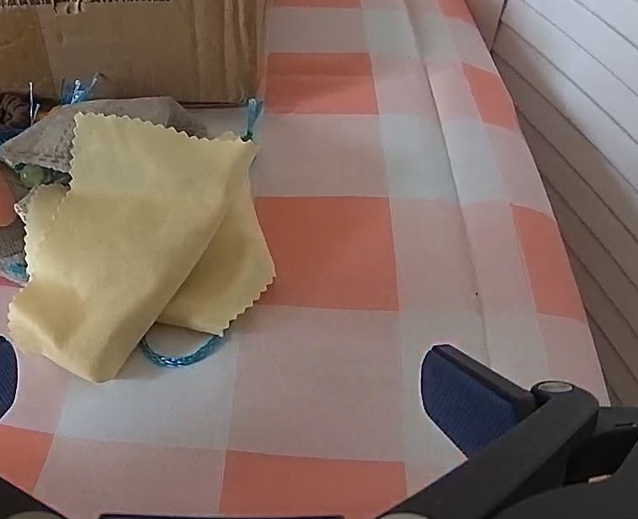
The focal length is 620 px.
point [554, 132] depth (from camera) - 395 millimetres
point [504, 156] depth from viewpoint - 279 millimetres
farther from camera (point [513, 42] vs point [494, 417]) - Point [513, 42]
point [89, 366] or point [364, 177] in front - Point [89, 366]
point [379, 68] depth estimate - 320 millimetres
direct distance point [494, 417]–point [554, 132] - 336 millimetres
